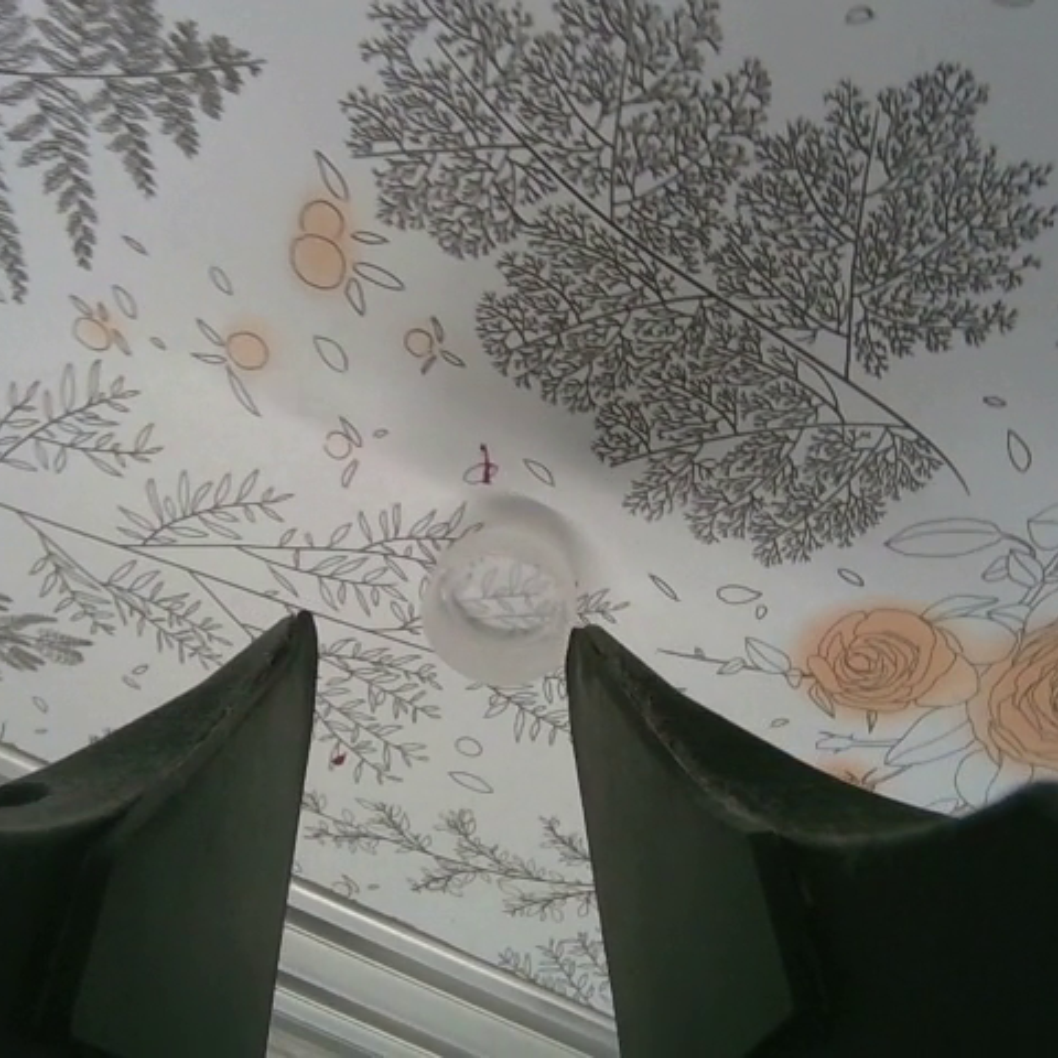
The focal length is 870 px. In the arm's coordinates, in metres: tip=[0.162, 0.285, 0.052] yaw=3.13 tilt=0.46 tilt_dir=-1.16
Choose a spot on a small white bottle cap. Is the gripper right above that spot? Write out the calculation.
Small white bottle cap: pixel (501, 594)
Where the gripper would land: (480, 533)
Offset right in the picture ≈ 0.005 m
Offset up in the picture ≈ -0.014 m
Picture right, in the arm's axes = (cos(yaw), sin(yaw)) = (cos(3.13), sin(3.13)) = (-1.000, 0.012)
Picture up, in the arm's axes = (-sin(yaw), cos(yaw)) = (-0.012, -1.000)
Move = offset right × picture right + offset up × picture up = 0.005 × (-1.000, 0.012) + (-0.014) × (-0.012, -1.000) = (-0.005, 0.014) m
Goal = tip + move = (0.162, 0.285) + (-0.005, 0.014) = (0.157, 0.299) m
Distance to move = √((-0.005)² + 0.014²) = 0.015 m
Lined up (within 0.02 m)? 0.015 < 0.02, so yes
